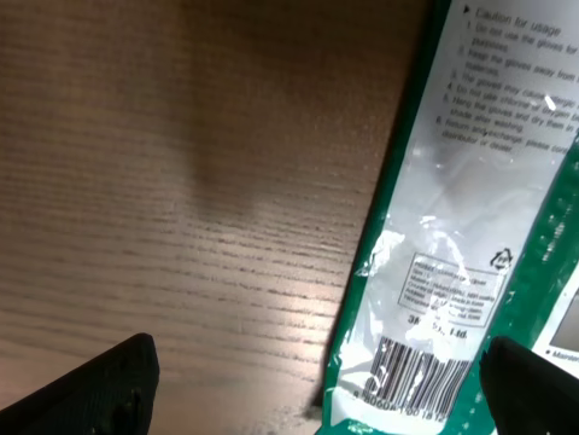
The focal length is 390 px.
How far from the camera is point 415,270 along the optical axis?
0.447 ft

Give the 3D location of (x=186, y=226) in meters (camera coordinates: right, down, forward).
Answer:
(-0.038, 0.003, 0.147)

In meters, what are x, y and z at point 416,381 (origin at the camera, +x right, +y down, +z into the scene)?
(0.050, 0.064, 0.149)

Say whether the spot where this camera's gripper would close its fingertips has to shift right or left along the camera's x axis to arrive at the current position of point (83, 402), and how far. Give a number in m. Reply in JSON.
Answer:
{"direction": "left", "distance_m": 0.043}

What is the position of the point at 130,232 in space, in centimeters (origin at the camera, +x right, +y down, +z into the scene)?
(-5.8, 0.6, 14.9)

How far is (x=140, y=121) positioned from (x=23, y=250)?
69 mm

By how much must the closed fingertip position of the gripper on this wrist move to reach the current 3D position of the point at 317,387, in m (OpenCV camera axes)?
(0.007, 0.040, 0.076)

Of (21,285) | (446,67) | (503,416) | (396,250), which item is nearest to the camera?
(503,416)

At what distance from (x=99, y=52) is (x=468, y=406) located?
0.185 meters

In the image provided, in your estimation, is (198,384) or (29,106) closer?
(29,106)

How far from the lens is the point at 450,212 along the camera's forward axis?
0.128m

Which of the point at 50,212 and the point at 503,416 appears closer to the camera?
the point at 503,416

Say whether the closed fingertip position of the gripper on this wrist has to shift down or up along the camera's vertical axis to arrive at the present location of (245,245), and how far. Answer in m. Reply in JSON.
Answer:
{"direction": "up", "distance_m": 0.023}

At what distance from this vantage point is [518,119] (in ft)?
0.381

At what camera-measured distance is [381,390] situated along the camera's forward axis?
15.2 cm

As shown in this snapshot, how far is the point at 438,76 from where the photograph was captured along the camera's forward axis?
0.387ft

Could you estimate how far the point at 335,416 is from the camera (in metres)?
0.160

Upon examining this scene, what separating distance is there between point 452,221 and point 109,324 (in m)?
0.139

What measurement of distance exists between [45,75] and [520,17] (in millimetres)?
149

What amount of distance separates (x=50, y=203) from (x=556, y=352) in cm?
19.5

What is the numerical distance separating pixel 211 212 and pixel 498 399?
106 mm

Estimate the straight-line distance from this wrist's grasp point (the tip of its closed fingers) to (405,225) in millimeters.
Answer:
60

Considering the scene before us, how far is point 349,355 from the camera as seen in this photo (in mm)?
152

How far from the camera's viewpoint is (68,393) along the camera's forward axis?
0.228 feet

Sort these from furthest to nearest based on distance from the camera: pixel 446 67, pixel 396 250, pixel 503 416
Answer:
pixel 396 250
pixel 446 67
pixel 503 416

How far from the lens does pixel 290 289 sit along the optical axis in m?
0.154

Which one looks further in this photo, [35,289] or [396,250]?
[35,289]
